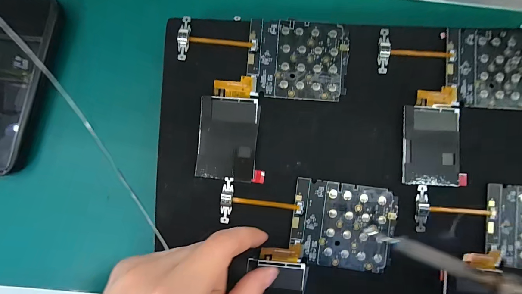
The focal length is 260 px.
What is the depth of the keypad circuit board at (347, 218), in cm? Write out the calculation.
Opposite edges: (291, 219), (394, 232)
Actual size ≈ 7.7 cm
Size in the image = √((394 − 291)² + (232 − 219)²) = 104 px
Distance = focal length × actual size / size in the image = 260 × 7.7 / 104 = 19.2 cm
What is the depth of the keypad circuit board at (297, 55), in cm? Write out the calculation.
Opposite edges: (247, 61), (348, 61)
Actual size ≈ 7.9 cm
Size in the image = 348 − 247 = 101 px
Distance = focal length × actual size / size in the image = 260 × 7.9 / 101 = 20.3 cm
